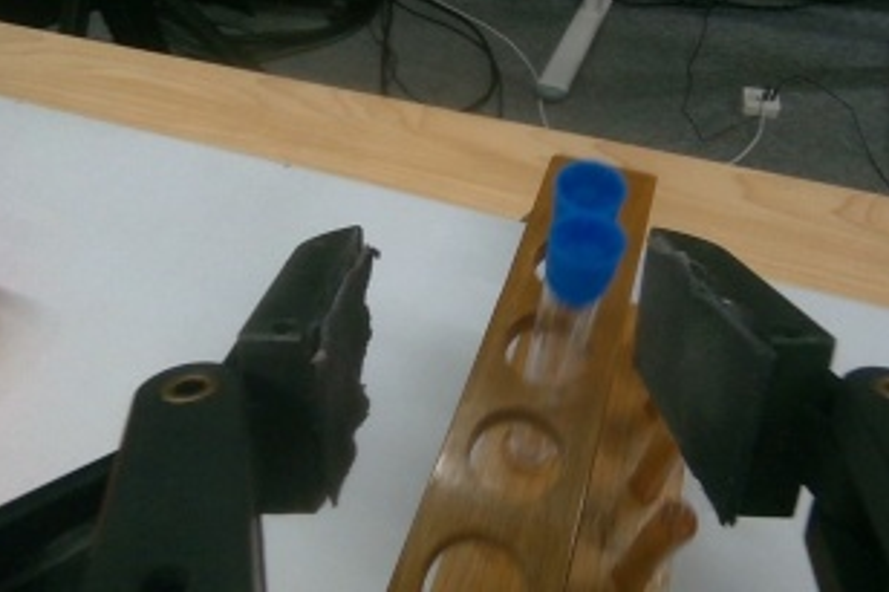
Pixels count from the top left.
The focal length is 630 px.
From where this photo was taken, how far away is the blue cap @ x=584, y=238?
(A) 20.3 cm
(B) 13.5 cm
B
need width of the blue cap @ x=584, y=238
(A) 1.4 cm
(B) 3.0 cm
A
